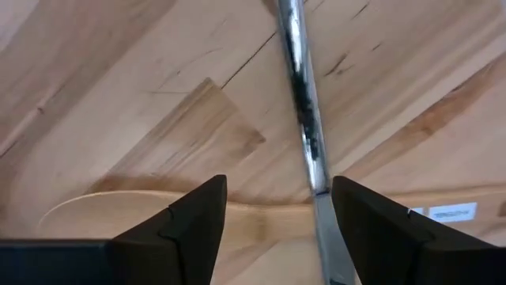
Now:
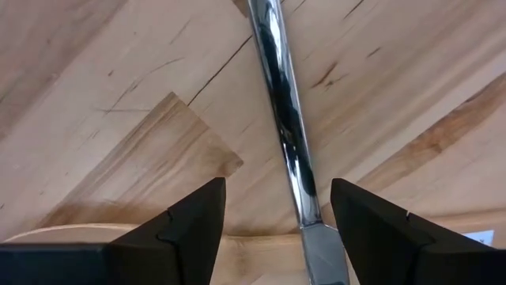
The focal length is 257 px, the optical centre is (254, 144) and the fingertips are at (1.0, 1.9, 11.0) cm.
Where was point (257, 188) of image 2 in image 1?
[276, 162]
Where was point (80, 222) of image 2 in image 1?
[124, 189]
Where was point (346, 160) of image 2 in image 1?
[351, 139]
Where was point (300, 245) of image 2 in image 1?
[312, 214]
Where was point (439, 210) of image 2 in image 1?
[432, 186]
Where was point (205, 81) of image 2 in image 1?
[236, 69]
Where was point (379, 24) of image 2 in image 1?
[381, 23]
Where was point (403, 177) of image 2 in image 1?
[399, 157]
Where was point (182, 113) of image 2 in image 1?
[215, 96]
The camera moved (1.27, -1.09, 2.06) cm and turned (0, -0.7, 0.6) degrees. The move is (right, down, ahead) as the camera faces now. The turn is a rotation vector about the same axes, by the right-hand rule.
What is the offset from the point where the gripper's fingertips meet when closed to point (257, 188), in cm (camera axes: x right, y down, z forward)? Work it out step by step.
In image 1: (276, 162)
Lens distortion: small
Corrected for the turn = (276, 162) rotated by (0, 0.7, -0.6) degrees = (279, 162)
Shift in y = 162 − 188 = -26 px
Pixels from centre = 162 − 144 = 18 px
Depth = (focal length × move down − pixels from centre × move ahead) ÷ shift = (257 × (-1.09) − 18 × 2.06) ÷ (-26) = (-280.13 − 37.08) ÷ (-26) = -317.21 ÷ (-26) = 12.2 cm
Right of the camera = (x − centre x) × depth ÷ focal length = (257 − 254) × 12.2 ÷ 257 = 0.1 cm
Down from the camera = (y − centre y) × depth ÷ focal length = (188 − 144) × 12.2 ÷ 257 = 2.1 cm
From the fingertips = (right, down, depth) − fingertips = (0.1, 2.1, 12.2) − (1.0, 1.9, 11.0) = (-0.9, 0.2, 1.2) cm
Between the fingers? maybe
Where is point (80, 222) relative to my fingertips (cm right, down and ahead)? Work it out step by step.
In image 1: (124, 189)
Lens distortion: small
Corrected for the turn = (124, 189) rotated by (0, 0.7, -0.6) degrees = (128, 190)
Shift in x = 128 − 80 = 48 px
Pixels from centre = 128 − 254 = -126 px
Depth = (focal length × move right − pixels from centre × move ahead) ÷ shift = (257 × 1.27 − (-126) × 2.06) ÷ 48 = (326.39 − (-259.56)) ÷ 48 = 585.95 ÷ 48 = 12.2 cm
Right of the camera ≈ -8.4 cm
Down from the camera ≈ 3.8 cm
From the fingertips = (right, down, depth) − fingertips = (-8.4, 3.8, 12.2) − (1.0, 1.9, 11.0) = (-9.4, 1.9, 1.2) cm
Between the fingers? no
